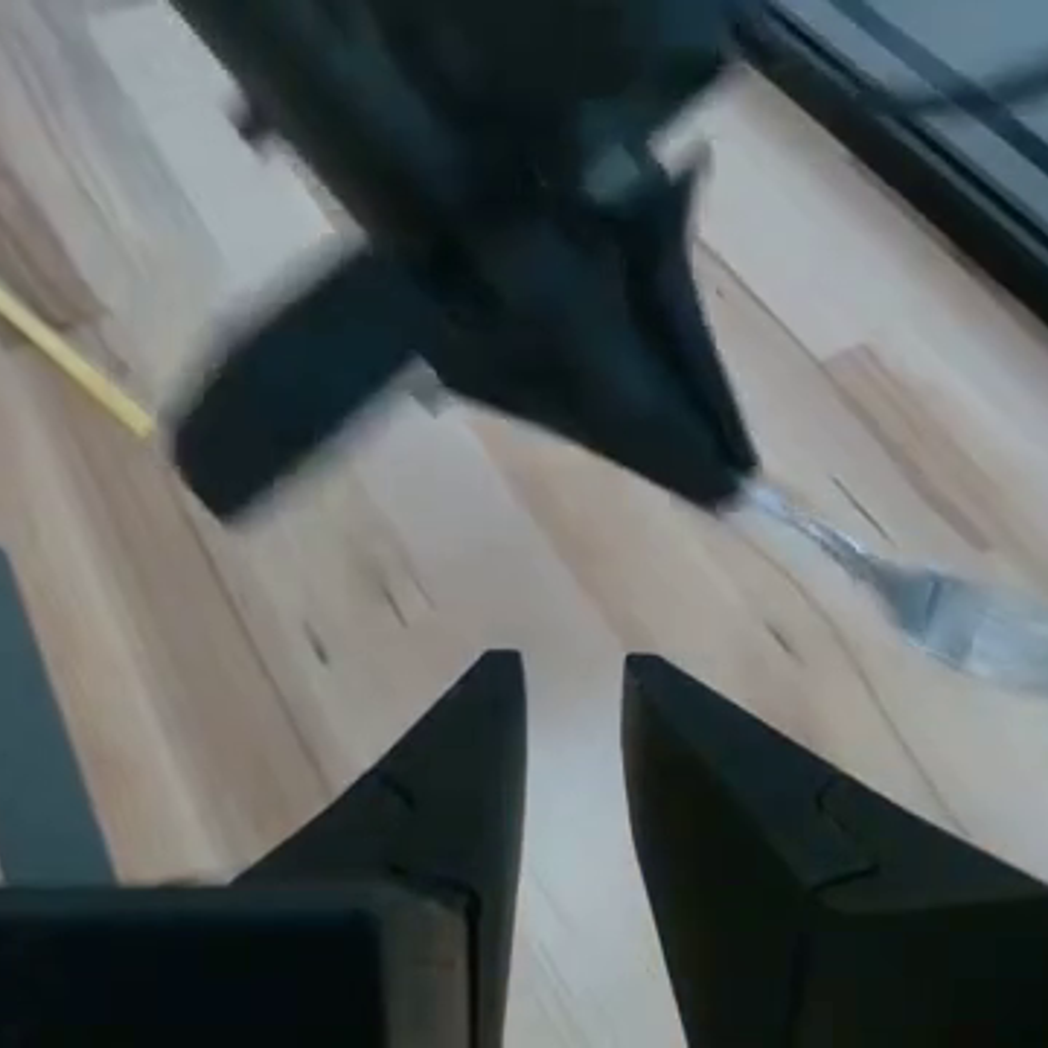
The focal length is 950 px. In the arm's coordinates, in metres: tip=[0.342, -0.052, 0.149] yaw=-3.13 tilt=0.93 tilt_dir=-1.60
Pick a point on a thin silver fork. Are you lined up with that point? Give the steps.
Thin silver fork: pixel (1037, 644)
Spot straight below the gripper: (498, 936)
Gap right in the picture ~ 0.169 m
Gap up in the picture ~ 0.085 m
Picture right, in the arm's axes = (cos(yaw), sin(yaw)) = (cos(-3.13), sin(-3.13)) = (-1.000, -0.012)
Picture up, in the arm's axes = (-sin(yaw), cos(yaw)) = (0.012, -1.000)
Move = gap right * picture right + gap up * picture up = 0.169 * (-1.000, -0.012) + 0.085 * (0.012, -1.000) = (-0.168, -0.087) m
New position = tip + move = (0.342, -0.052) + (-0.168, -0.087) = (0.174, -0.139) m
Distance to move = sqrt((-0.168)**2 + (-0.087)**2) = 0.189 m
Lined up (within 0.02 m)? 0.189 >= 0.02, so no
